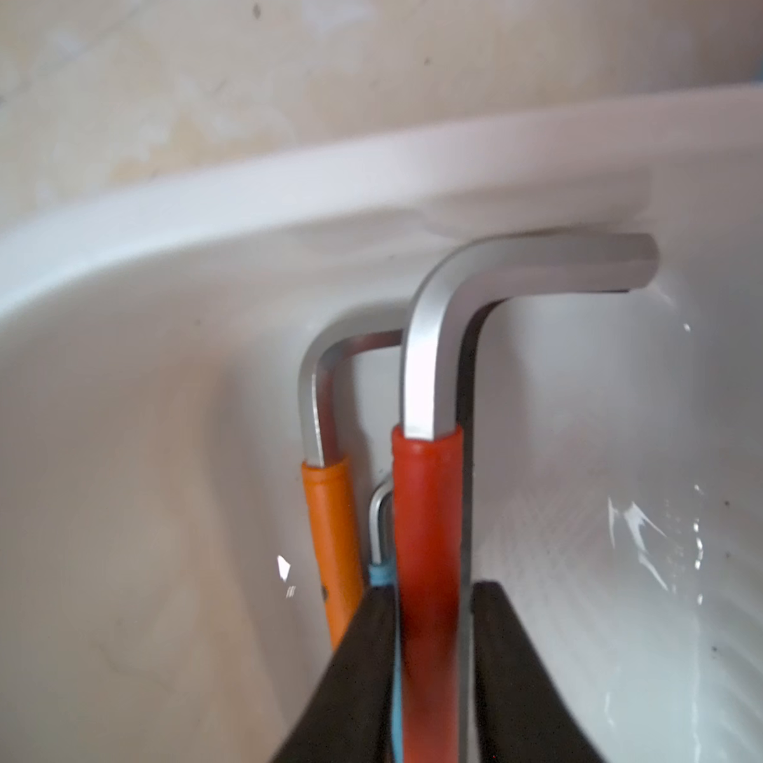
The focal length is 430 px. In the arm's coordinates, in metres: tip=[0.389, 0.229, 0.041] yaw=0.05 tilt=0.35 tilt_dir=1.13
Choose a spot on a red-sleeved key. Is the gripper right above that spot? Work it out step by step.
Red-sleeved key: at (424, 528)
Spot straight below the gripper: (446, 625)
Error right in the image ≈ -0.007 m
Error up in the image ≈ 0.027 m
Image right, in the arm's axes = (cos(yaw), sin(yaw)) = (cos(0.05), sin(0.05)) = (0.999, 0.050)
Image up, in the arm's axes = (-sin(yaw), cos(yaw)) = (-0.050, 0.999)
Move = error right × image right + error up × image up = -0.007 × (0.999, 0.050) + 0.027 × (-0.050, 0.999) = (-0.008, 0.027) m
Goal = tip + move = (0.389, 0.229) + (-0.008, 0.027) = (0.381, 0.256) m
Length of the move = √((-0.008)² + 0.027²) = 0.028 m
Lined up (within 0.02 m)? 0.028 ≥ 0.02, so no
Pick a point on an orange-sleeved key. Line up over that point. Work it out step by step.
Orange-sleeved key: at (332, 528)
Spot straight below the gripper: (446, 625)
Error right in the image ≈ -0.024 m
Error up in the image ≈ 0.019 m
Image right, in the arm's axes = (cos(yaw), sin(yaw)) = (cos(0.05), sin(0.05)) = (0.999, 0.050)
Image up, in the arm's axes = (-sin(yaw), cos(yaw)) = (-0.050, 0.999)
Move = error right × image right + error up × image up = -0.024 × (0.999, 0.050) + 0.019 × (-0.050, 0.999) = (-0.025, 0.018) m
Goal = tip + move = (0.389, 0.229) + (-0.025, 0.018) = (0.364, 0.247) m
Length of the move = √((-0.025)² + 0.018²) = 0.031 m
Lined up to begin with (within 0.02 m)? 0.031 ≥ 0.02, so no
